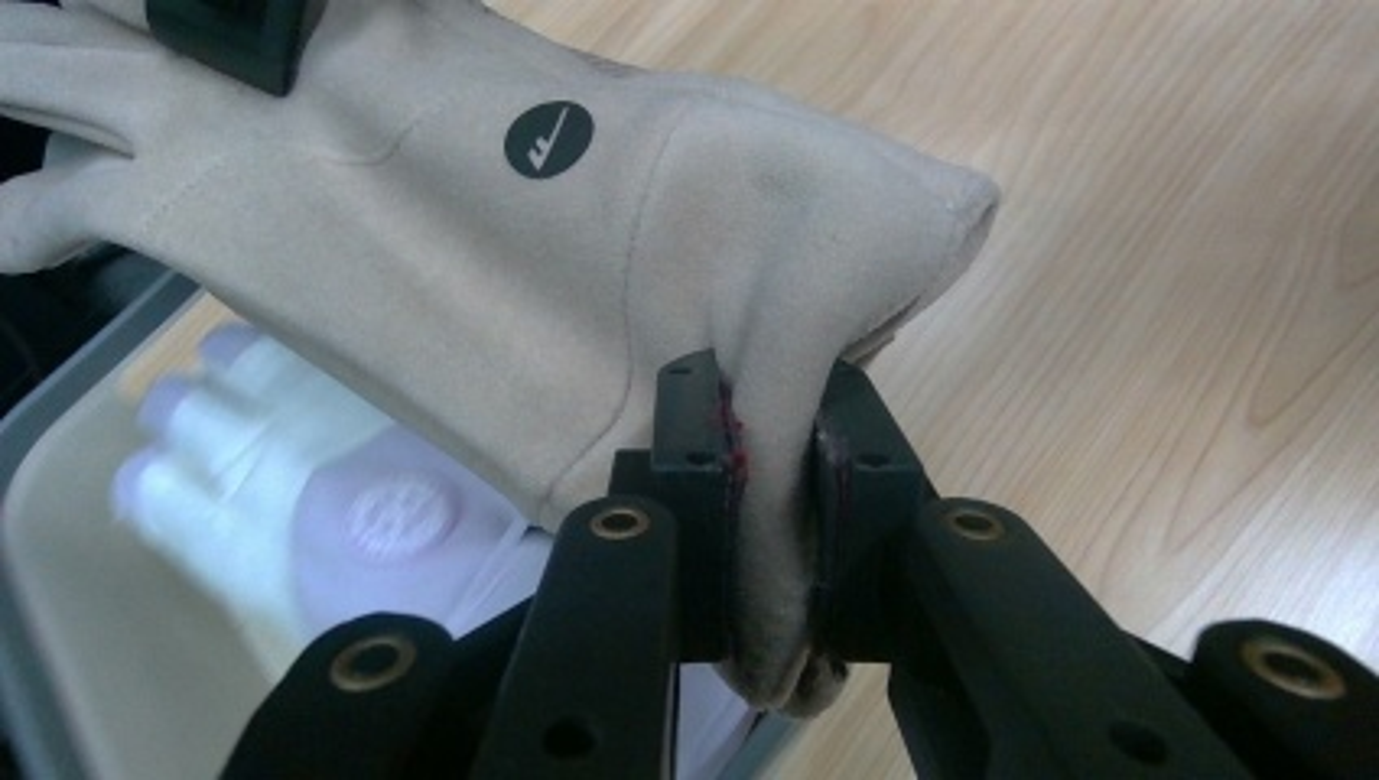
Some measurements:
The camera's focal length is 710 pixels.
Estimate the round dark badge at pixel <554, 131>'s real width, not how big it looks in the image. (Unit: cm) Approximately 1.6 centimetres
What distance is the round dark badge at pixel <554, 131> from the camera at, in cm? Approximately 12.3 centimetres
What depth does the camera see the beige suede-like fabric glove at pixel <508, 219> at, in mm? Approximately 121 millimetres
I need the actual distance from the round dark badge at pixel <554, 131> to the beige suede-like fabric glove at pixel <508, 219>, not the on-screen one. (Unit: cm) Approximately 1.8 centimetres
